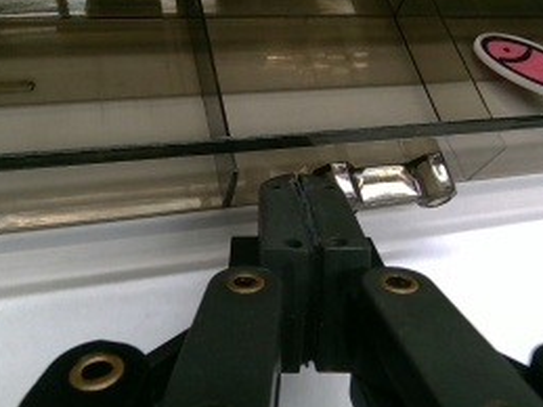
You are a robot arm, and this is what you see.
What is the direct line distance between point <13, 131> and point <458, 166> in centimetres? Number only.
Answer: 11.2
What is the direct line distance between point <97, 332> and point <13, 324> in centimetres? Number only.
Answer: 1.7
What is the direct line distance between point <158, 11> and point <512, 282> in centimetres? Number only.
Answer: 13.0
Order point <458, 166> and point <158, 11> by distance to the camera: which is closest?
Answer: point <458, 166>
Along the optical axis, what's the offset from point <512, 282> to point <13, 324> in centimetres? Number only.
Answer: -3.1
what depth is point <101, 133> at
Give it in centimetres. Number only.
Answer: 11.9
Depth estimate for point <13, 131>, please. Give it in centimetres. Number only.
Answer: 11.3
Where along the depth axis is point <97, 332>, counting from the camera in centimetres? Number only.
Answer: 9.8
